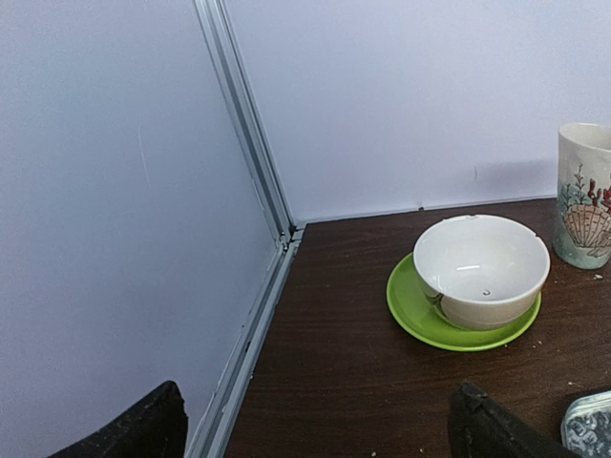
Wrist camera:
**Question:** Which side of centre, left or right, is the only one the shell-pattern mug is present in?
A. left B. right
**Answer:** B

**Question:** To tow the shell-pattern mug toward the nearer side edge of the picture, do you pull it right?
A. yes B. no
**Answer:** A

